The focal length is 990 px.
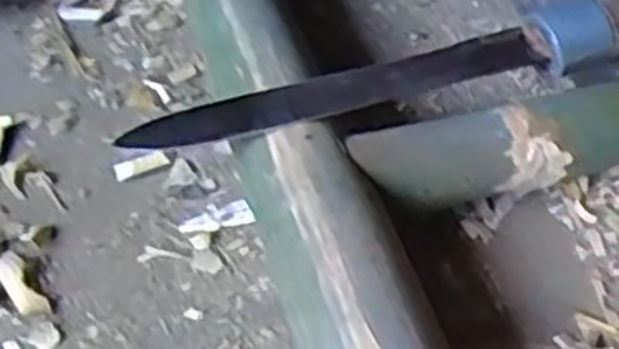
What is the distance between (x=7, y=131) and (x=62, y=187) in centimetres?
6.2

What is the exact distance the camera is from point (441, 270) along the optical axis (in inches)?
19.23

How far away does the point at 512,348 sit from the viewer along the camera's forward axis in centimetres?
45.2

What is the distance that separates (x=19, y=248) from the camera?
52.4 centimetres

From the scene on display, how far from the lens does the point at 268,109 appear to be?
0.484 m

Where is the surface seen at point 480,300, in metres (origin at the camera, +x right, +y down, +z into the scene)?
(0.082, 0.060, 0.473)

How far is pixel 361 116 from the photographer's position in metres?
0.484

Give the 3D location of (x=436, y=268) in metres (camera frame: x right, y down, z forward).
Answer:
(0.062, 0.047, 0.490)

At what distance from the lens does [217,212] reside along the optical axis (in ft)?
1.762

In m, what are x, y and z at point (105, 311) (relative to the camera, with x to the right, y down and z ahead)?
(-0.094, 0.063, 0.491)

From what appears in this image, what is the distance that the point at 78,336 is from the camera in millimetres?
481

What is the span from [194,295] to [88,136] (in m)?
0.145

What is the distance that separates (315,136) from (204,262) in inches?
3.50

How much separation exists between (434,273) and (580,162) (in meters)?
0.093

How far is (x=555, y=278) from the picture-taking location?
480 mm

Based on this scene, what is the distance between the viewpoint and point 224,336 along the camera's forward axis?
18.59 inches
